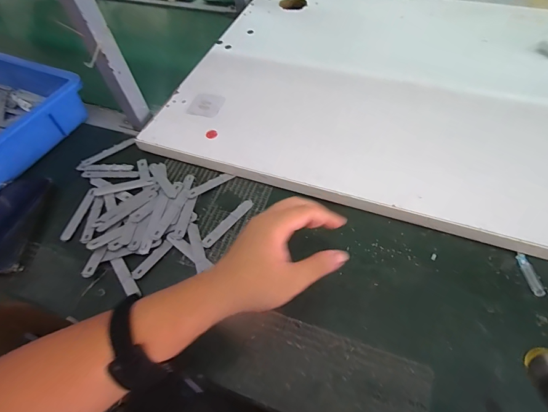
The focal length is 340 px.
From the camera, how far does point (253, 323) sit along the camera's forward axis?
16.29 inches

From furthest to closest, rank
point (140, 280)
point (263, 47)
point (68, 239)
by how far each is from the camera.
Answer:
point (263, 47) > point (68, 239) > point (140, 280)

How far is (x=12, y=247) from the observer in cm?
61.3

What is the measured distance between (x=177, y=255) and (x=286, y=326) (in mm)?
181

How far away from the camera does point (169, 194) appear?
1.718ft

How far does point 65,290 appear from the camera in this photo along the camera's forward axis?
459 millimetres

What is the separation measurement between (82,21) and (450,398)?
634 mm

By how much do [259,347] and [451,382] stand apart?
21.0cm

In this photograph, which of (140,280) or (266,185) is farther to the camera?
(266,185)

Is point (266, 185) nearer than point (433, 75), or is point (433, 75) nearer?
point (266, 185)

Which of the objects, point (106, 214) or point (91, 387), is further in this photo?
point (106, 214)

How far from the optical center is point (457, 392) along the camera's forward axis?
0.358 meters

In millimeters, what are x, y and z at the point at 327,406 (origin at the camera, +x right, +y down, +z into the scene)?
(55, 206, 356)

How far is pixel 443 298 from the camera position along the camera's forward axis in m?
0.416

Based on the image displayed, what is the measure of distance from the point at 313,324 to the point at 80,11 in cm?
49.7

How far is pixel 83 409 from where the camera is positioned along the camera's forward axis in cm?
30.5

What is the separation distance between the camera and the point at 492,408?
13.60 inches

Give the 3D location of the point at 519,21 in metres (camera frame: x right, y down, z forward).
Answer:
(0.484, -0.362, 0.663)

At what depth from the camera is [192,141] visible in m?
0.558

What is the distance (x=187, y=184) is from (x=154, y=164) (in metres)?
0.079

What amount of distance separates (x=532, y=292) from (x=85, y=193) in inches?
25.05

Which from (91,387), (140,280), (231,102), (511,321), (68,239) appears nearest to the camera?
(91,387)

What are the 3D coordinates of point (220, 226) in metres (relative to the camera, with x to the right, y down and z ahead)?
(-0.076, 0.029, 0.492)
